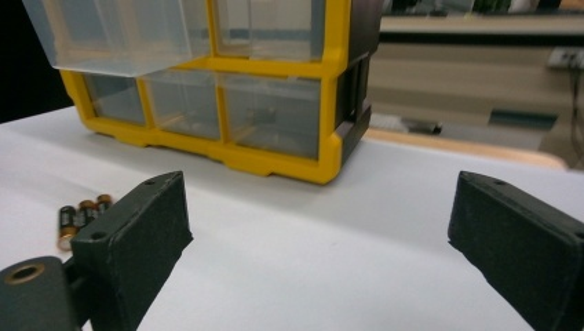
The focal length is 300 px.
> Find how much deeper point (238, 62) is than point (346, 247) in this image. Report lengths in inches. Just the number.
2.5
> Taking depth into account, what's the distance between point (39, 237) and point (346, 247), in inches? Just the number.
9.8
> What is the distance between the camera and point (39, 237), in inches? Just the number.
9.6
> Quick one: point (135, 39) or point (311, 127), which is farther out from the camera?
point (311, 127)
